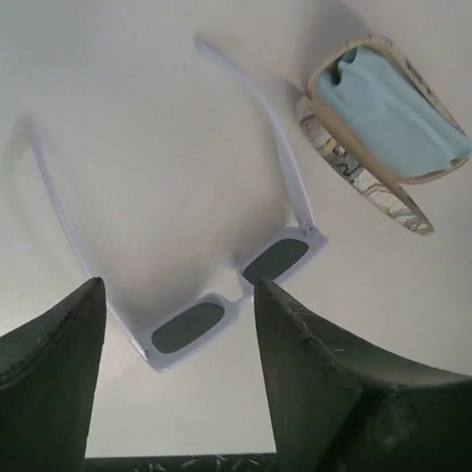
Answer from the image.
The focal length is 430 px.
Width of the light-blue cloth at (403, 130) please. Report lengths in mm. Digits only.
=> 52
